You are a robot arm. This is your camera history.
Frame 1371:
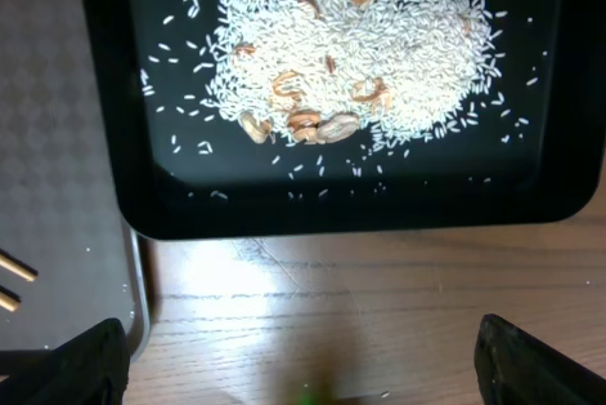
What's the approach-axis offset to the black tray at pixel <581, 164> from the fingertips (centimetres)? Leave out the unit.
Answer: 15.7
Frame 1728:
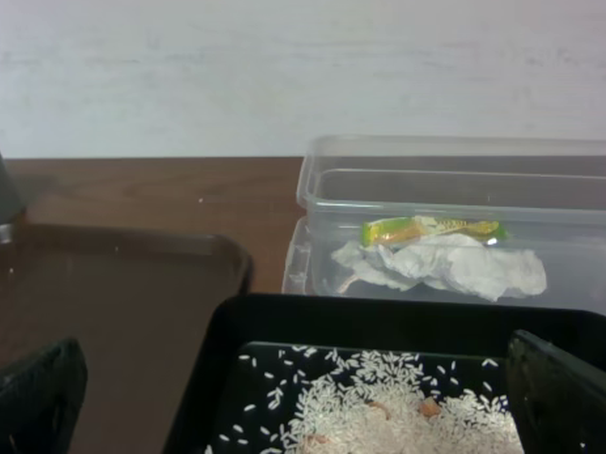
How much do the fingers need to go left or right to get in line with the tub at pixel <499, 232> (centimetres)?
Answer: 19.1 to the right
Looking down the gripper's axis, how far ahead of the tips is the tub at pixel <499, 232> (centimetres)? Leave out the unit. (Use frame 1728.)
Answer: 27.0
